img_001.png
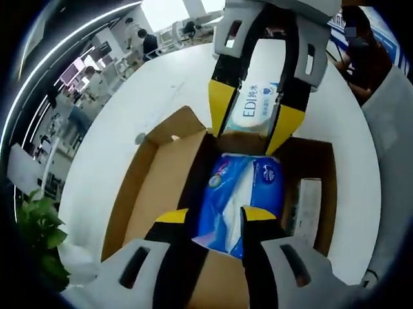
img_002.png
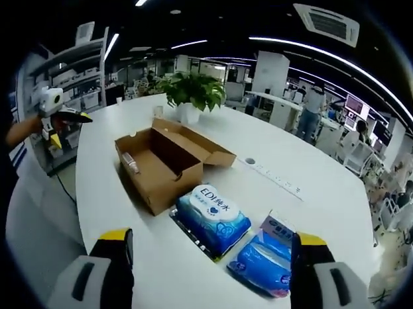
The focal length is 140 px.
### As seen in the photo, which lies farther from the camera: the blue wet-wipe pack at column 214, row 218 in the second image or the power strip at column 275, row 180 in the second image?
The power strip.

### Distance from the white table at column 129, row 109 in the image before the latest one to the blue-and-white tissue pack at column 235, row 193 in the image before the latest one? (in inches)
Approx. 20 inches.

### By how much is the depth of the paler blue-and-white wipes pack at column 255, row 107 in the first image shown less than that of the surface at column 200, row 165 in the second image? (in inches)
5 inches.

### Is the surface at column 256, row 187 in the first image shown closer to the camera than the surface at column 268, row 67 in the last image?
Yep.

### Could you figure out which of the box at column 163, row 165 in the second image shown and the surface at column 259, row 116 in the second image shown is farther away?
The surface at column 259, row 116 in the second image shown.

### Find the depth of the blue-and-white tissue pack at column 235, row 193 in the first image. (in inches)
Approx. 6 inches.

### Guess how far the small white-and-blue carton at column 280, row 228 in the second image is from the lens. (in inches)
Approx. 9 inches.

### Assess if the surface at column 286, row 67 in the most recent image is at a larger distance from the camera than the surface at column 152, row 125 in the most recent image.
Yep.

